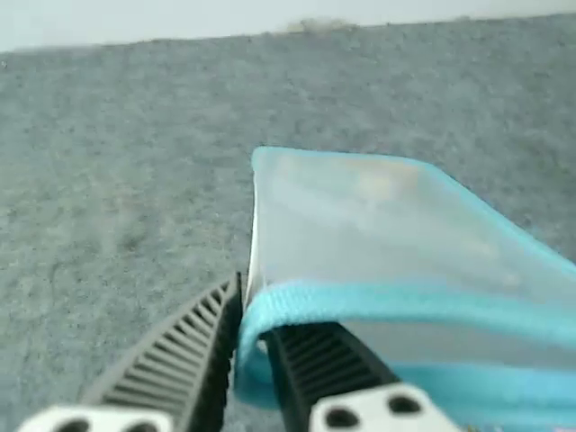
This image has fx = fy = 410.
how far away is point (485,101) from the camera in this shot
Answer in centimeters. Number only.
29.3
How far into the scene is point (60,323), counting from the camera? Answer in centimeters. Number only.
22.4
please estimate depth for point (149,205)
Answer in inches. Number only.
10.4
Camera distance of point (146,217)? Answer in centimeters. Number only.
25.8
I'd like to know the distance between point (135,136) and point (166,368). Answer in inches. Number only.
9.7
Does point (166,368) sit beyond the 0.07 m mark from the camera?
yes
